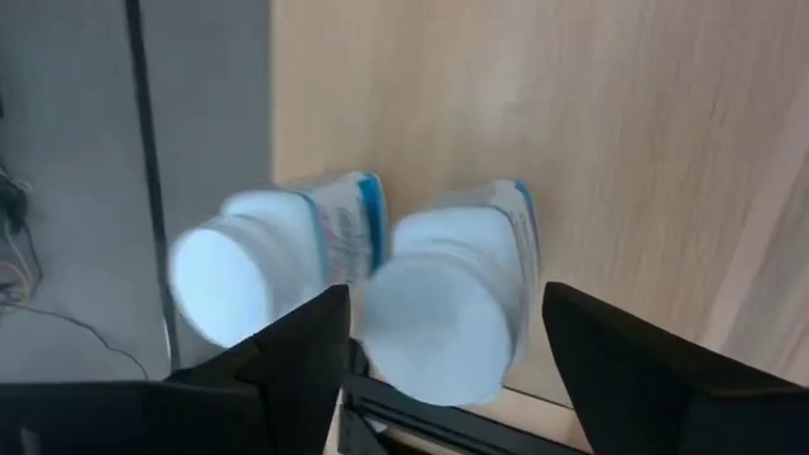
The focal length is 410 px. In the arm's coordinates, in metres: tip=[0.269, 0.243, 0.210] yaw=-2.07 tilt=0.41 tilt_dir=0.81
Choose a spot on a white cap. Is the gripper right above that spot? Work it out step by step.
White cap: at (417, 327)
Going straight down, the gripper lands at: (446, 303)
Gap right in the image ≈ -0.002 m
Gap up in the image ≈ -0.001 m
Image right, in the arm's axes = (cos(yaw), sin(yaw)) = (cos(-2.07), sin(-2.07)) = (-0.479, -0.878)
Image up, in the arm's axes = (-sin(yaw), cos(yaw)) = (0.878, -0.479)
Move = gap right × image right + gap up × image up = -0.002 × (-0.479, -0.878) + (-0.001) × (0.878, -0.479) = (0.000, 0.002) m
New position = tip + move = (0.269, 0.243) + (0.000, 0.002) = (0.269, 0.245) m
Distance to move = √(0.000² + 0.002²) = 0.002 m
Lined up (within 0.02 m)? 0.002 < 0.02, so yes
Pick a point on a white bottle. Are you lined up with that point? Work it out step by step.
White bottle: at (291, 242)
Going straight down, the gripper lands at: (446, 303)
Gap right in the image ≈ -0.051 m
Gap up in the image ≈ 0.011 m
Image right, in the arm's axes = (cos(yaw), sin(yaw)) = (cos(-2.07), sin(-2.07)) = (-0.479, -0.878)
Image up, in the arm's axes = (-sin(yaw), cos(yaw)) = (0.878, -0.479)
Move = gap right × image right + gap up × image up = -0.051 × (-0.479, -0.878) + 0.011 × (0.878, -0.479) = (0.034, 0.040) m
New position = tip + move = (0.269, 0.243) + (0.034, 0.040) = (0.303, 0.283) m
Distance to move = √(0.034² + 0.040²) = 0.052 m
Lined up (within 0.02 m)? 0.052 ≥ 0.02, so no
